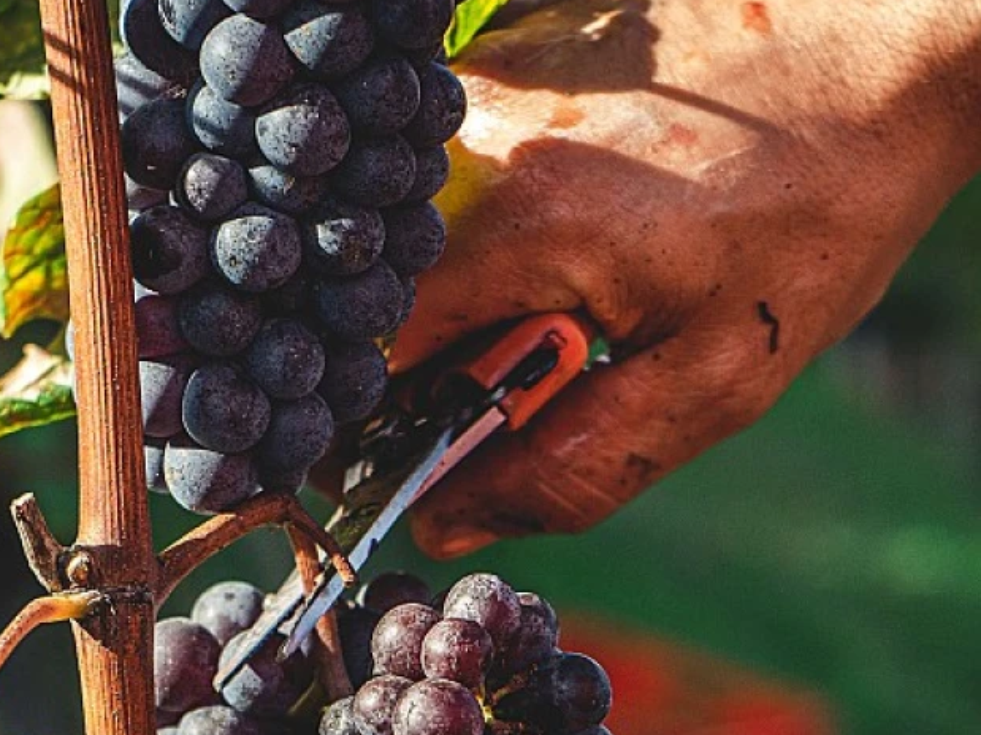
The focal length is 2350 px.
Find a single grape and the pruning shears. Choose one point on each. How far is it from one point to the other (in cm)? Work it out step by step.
Single grape: pixel (183, 666), depth ≈ 37.2 cm
Pruning shears: pixel (428, 450), depth ≈ 38.7 cm
Gap across the image ≈ 5.3 cm
Depth gap = 38.7 - 37.2 = 1.5 cm
Distance = √(gap across the image² + depth gap²) = √(5.3² + 1.5²) = 5.5 cm
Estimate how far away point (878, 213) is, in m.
0.441
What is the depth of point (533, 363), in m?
0.411
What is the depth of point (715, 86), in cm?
42.0
